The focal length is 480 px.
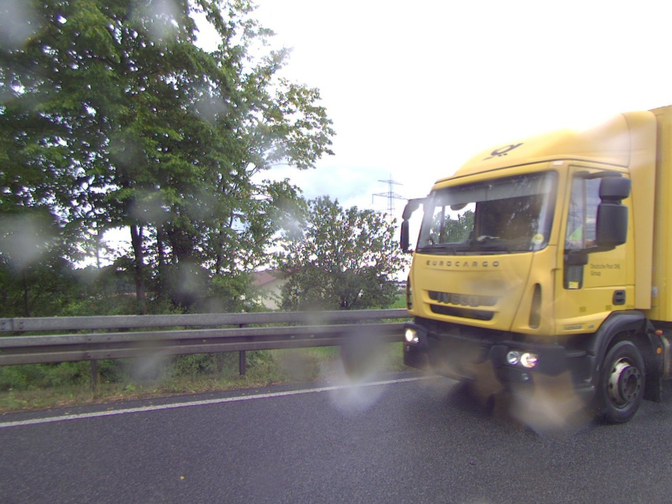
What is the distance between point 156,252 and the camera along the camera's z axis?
9.80 m

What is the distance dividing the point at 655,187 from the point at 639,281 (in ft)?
3.59

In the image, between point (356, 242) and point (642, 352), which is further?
point (356, 242)

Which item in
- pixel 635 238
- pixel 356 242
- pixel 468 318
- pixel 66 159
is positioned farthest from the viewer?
pixel 356 242

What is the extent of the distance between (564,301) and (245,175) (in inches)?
316

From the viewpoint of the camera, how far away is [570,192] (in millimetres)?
5674

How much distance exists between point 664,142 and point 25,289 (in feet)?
45.7

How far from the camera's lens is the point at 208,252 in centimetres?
1087

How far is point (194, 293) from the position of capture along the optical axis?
10423 millimetres

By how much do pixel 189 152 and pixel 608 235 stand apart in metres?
6.61

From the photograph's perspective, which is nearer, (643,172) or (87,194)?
(643,172)

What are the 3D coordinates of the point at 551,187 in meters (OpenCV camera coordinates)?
(2.57, -0.73, 5.96)

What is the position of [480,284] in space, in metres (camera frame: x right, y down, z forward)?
(1.86, 0.42, 6.38)

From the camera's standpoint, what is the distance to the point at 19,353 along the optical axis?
5276 millimetres

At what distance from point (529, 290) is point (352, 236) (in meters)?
30.2

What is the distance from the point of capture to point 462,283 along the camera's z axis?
682cm

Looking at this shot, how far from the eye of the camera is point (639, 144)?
18.9 ft

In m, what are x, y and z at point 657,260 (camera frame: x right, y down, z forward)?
(3.64, 0.10, 5.66)

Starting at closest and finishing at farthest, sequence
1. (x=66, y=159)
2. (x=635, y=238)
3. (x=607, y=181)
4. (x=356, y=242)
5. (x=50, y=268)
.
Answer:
(x=607, y=181) < (x=635, y=238) < (x=66, y=159) < (x=50, y=268) < (x=356, y=242)

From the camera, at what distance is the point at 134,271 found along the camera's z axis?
354 inches

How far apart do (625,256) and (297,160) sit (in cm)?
790

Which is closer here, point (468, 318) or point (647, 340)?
point (647, 340)

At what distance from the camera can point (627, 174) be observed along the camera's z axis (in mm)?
5445
